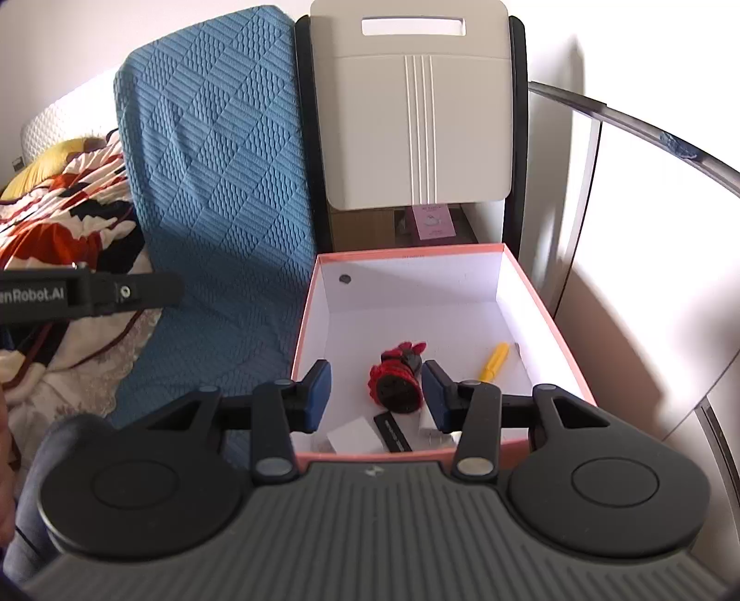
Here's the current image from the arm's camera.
the spot at pixel (432, 102) range from camera ... 43.9 cm
farther object (the spot at pixel (144, 175) | the spot at pixel (496, 26)) ... the spot at pixel (144, 175)
measured depth of the spot at pixel (562, 78) ... 49.0 cm
the spot at pixel (442, 231) depth estimate ... 141.7 cm
